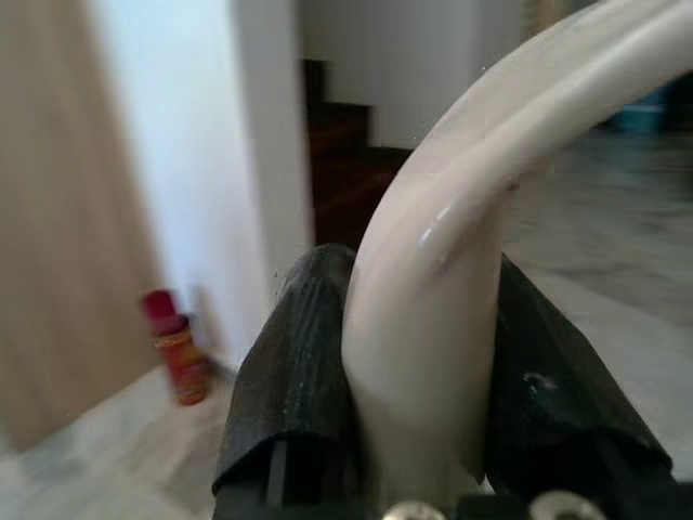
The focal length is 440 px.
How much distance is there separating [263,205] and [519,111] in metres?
0.796

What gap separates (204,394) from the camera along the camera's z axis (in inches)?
45.14

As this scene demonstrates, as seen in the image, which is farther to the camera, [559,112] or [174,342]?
[174,342]

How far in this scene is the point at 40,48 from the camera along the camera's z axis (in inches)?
32.68

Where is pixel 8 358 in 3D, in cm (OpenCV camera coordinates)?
(-71.4, 21.4, 92.1)

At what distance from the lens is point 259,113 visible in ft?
2.564

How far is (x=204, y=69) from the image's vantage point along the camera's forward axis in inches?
30.92

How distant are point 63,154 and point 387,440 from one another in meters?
1.055

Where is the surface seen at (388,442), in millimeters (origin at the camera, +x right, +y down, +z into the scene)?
(6, 26, 60)

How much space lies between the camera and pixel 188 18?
0.764m

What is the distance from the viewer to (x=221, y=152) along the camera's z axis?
83.3cm

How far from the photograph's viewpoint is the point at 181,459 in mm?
983

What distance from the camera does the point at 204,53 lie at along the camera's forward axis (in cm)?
77.4

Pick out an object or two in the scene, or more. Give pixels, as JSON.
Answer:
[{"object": "dustpan handle", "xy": [455, 249]}]

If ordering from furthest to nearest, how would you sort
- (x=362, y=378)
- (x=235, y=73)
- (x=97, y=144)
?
(x=97, y=144) > (x=235, y=73) > (x=362, y=378)

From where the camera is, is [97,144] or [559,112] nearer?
[559,112]
